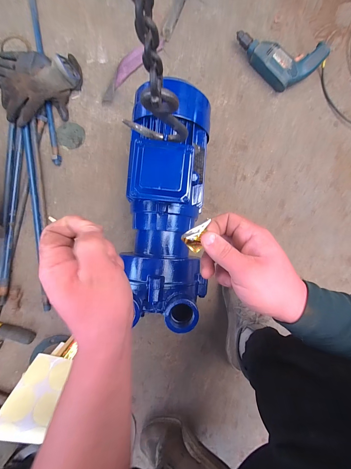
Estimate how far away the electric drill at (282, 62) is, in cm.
65.3
